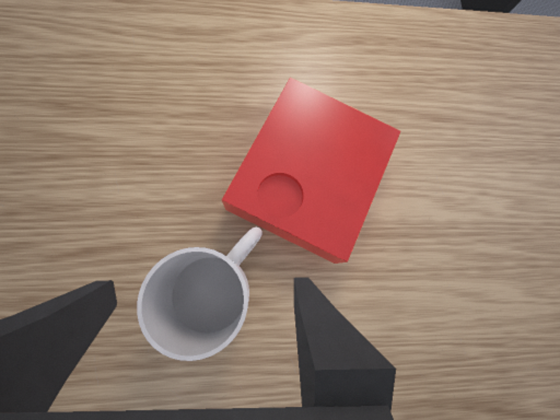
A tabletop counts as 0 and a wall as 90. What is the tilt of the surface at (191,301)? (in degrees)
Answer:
0°.
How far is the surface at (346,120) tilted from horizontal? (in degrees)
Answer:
0°.
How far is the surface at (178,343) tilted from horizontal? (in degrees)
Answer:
90°.
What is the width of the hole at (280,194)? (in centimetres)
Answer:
4 centimetres.
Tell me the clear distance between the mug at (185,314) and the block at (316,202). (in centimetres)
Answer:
1 centimetre.
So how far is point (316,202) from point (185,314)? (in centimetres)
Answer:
16 centimetres.
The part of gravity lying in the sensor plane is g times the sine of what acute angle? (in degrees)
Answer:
14°.
